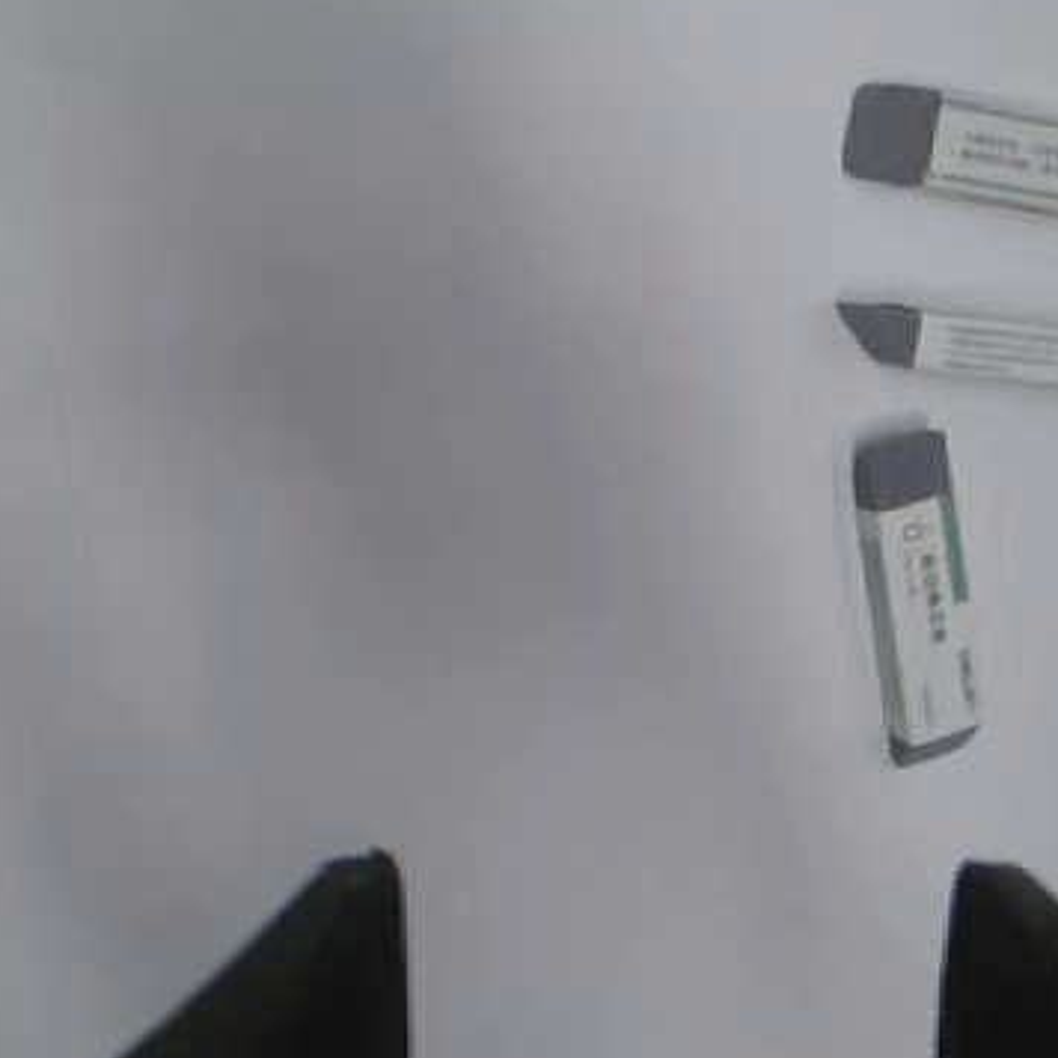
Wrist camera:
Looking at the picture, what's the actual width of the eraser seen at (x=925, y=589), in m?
approx. 0.018 m
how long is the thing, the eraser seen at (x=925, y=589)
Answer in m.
approx. 0.062 m
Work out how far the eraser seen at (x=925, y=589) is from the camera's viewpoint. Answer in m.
approx. 0.262 m
